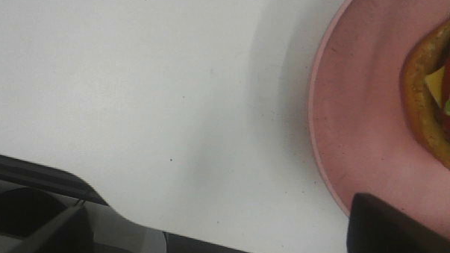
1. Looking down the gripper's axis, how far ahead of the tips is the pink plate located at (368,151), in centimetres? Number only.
13.4
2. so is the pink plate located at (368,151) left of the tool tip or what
nope
